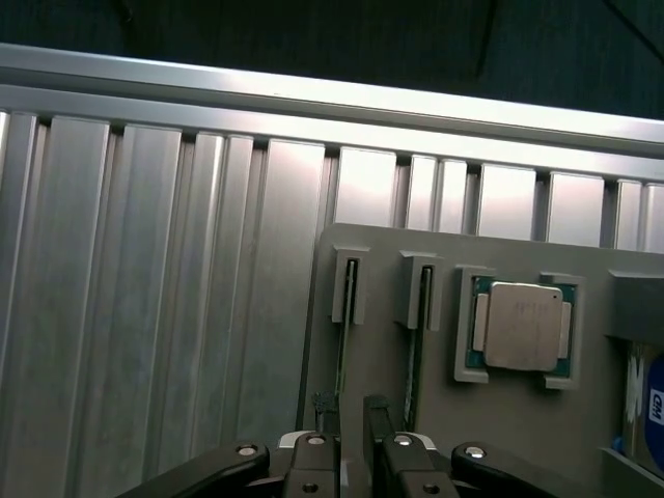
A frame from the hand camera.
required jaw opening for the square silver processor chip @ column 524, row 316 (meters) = 0.037
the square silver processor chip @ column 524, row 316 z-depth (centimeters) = 20.3
